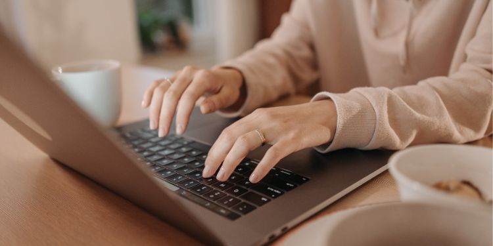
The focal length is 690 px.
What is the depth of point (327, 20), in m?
1.350
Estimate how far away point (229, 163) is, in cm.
79.0
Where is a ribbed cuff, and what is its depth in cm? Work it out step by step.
Location: (350, 121)
Endpoints: (350, 91), (350, 147)
Apparent span = 147 - 91 = 56 px
Actual span: about 7.0 cm
Depth = focal length * actual span / apparent span = 690 * 7.0 / 56 = 86.2 cm
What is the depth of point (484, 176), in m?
0.602
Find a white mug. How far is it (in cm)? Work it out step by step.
Location: (93, 87)
Endpoints: (67, 63), (119, 111)
Apparent span = sqrt((119 - 67)^2 + (111 - 63)^2) = 71 px
Actual span: about 10.6 cm
Depth = focal length * actual span / apparent span = 690 * 10.6 / 71 = 103.0 cm
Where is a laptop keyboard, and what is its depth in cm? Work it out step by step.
Location: (208, 190)
Endpoints: (122, 135), (277, 197)
Apparent span = sqrt((277 - 122)^2 + (197 - 135)^2) = 167 px
Actual span: about 19.4 cm
Depth = focal length * actual span / apparent span = 690 * 19.4 / 167 = 80.2 cm
